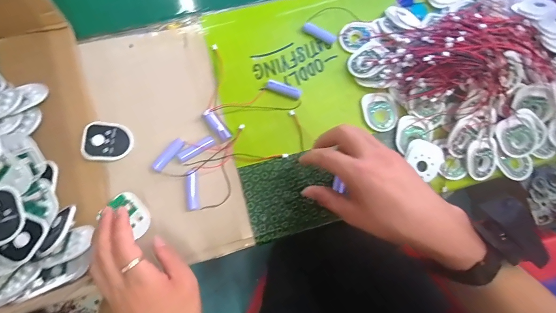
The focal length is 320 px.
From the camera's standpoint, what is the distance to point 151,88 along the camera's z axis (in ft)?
1.466

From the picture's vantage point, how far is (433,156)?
430mm

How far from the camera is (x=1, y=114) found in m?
0.365

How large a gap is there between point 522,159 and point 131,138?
1.769ft

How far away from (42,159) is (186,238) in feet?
0.653

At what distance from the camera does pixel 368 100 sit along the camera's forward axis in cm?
45.5

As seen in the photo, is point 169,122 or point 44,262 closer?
point 44,262

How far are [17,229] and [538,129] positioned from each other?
658 millimetres

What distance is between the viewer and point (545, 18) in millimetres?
456

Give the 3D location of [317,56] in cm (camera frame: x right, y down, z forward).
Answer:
(5.9, -15.1, 47.1)

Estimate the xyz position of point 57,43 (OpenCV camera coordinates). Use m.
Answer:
(-0.308, -0.158, 0.433)

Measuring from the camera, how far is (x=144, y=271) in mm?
309

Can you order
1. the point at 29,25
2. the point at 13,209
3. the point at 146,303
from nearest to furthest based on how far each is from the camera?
the point at 146,303, the point at 13,209, the point at 29,25

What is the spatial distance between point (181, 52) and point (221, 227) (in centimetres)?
25.7

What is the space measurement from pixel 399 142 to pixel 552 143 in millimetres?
213

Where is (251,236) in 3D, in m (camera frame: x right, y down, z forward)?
(-0.035, 0.103, 0.412)

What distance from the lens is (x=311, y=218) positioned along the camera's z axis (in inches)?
16.54

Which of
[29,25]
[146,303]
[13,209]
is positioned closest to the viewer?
[146,303]

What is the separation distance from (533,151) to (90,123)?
1.987ft

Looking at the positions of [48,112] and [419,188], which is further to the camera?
[48,112]

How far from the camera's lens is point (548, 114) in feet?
1.439

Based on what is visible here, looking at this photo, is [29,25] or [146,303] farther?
[29,25]

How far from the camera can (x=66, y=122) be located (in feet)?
1.365
